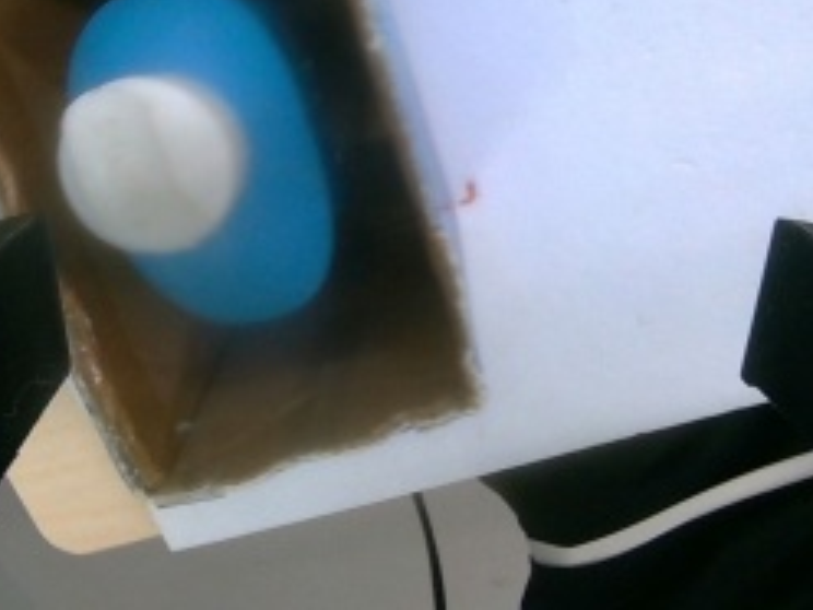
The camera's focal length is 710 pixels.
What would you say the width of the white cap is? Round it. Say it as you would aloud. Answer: Three centimetres
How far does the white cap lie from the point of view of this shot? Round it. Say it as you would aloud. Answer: Thirteen centimetres
